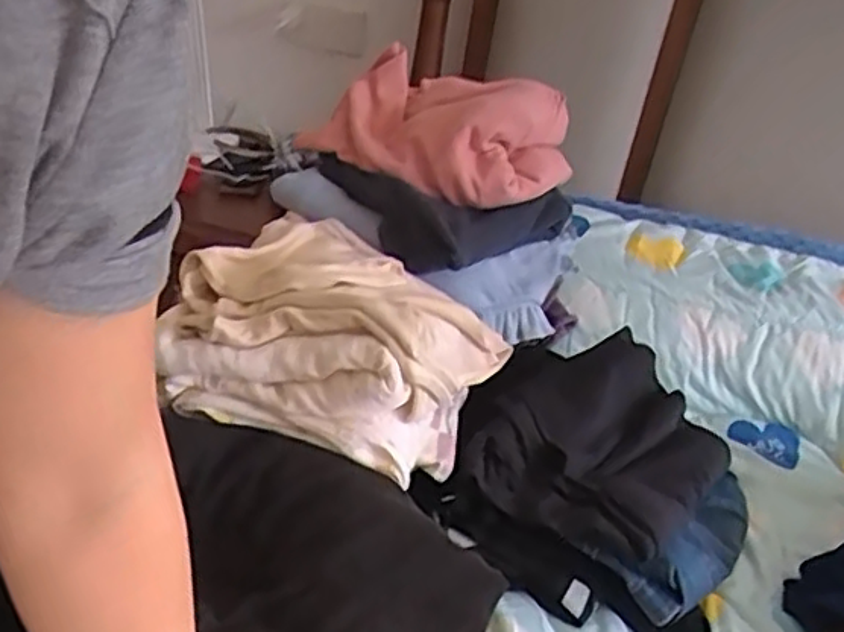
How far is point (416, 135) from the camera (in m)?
0.967
